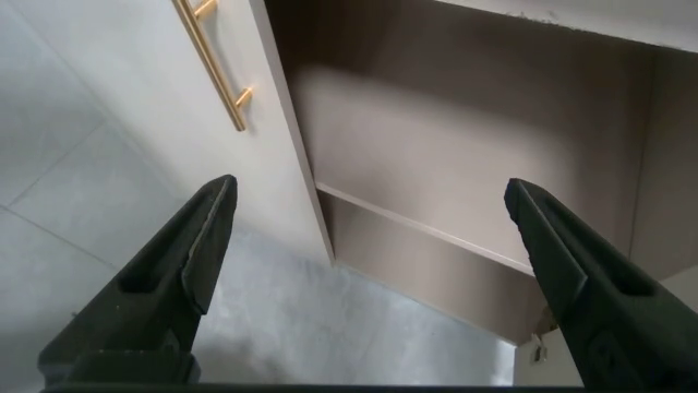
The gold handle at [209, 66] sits 0.319 metres from the camera.
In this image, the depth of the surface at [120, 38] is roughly 0.395 metres.
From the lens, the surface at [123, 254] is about 0.798 metres away.
